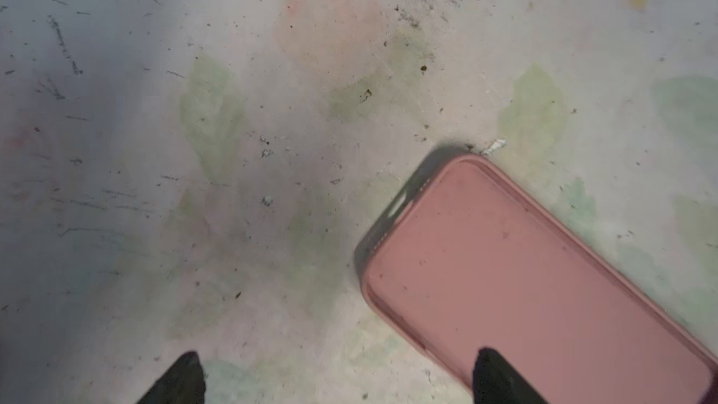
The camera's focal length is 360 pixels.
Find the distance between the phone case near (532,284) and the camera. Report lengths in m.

about 0.155 m

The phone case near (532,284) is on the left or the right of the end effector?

right

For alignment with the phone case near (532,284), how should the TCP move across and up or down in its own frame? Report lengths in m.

0.086 m to the right, 0.028 m down

